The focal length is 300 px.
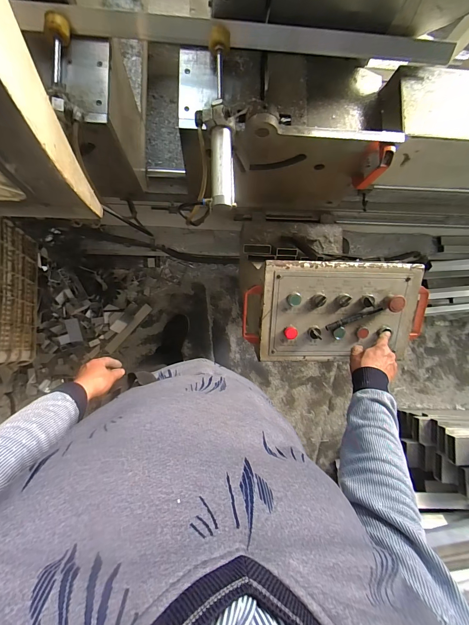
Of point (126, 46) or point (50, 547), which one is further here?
point (126, 46)

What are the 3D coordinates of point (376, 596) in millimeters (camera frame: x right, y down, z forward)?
(96, 191, 199)

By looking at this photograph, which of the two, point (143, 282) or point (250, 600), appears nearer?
point (250, 600)

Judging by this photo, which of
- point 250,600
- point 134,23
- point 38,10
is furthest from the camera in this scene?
point 134,23

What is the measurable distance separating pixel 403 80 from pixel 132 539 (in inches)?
33.24

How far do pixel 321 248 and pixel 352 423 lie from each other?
2.135 ft

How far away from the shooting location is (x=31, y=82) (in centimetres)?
31.2

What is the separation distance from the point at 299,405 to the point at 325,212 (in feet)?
2.819

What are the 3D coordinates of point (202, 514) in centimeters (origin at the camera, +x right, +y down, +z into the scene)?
(-2.0, 12.6, 18.5)

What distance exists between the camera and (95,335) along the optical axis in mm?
1267

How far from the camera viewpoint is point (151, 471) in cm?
20.8

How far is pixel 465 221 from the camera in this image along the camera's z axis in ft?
3.856

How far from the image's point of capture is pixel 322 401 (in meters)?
1.398

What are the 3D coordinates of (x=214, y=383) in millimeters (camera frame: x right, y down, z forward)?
(-25, 92, 385)

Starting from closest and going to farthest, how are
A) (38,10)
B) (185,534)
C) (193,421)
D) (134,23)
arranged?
(185,534), (193,421), (38,10), (134,23)

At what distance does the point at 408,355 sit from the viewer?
1.460 metres

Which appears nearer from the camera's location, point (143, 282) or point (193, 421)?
point (193, 421)

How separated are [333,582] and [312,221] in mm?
970

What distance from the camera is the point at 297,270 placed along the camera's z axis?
61.9 cm

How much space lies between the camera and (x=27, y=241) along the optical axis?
100.6 cm

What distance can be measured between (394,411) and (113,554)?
0.499 metres

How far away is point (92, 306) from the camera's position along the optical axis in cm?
123.6

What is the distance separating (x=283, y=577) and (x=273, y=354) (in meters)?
0.517
